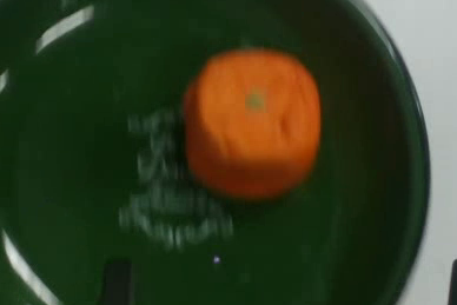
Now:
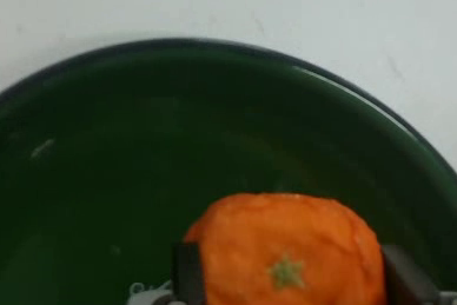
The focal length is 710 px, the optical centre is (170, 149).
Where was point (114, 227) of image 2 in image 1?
[111, 74]
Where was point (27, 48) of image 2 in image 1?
out of view
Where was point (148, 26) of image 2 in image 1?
out of view
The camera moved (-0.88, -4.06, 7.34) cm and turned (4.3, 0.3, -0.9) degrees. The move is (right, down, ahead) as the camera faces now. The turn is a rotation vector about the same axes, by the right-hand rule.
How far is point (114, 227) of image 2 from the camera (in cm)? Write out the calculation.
Match in image 1: (111, 74)
Lens distortion: small
With the camera's turn undone = (111, 74) rotated by (-4.3, -0.3, 0.9) degrees = (108, 127)
Disparity in y = 127 - 227 = -100 px
Pixels from centre = 127 - 149 = -22 px
Depth = (focal length * move down - pixels from centre * move ahead) / disparity = (710 * (-4.06) - (-22) * 7.34) / (-100) = (-2882.6 - (-161.48)) / (-100) = -2721.12 / (-100) = 27.2 cm
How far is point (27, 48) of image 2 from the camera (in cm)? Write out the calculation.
Match in image 1: out of view, so can't triangulate
Depth ≈ 28.9 cm
